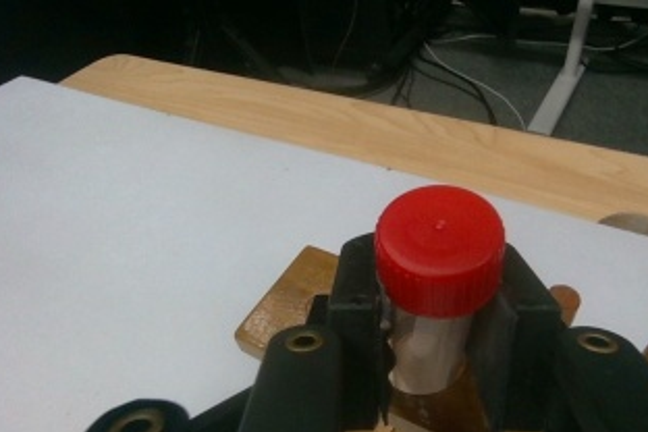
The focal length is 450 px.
- Can I get the width of the red cap @ (439,237)?
- Around 0.7 inches
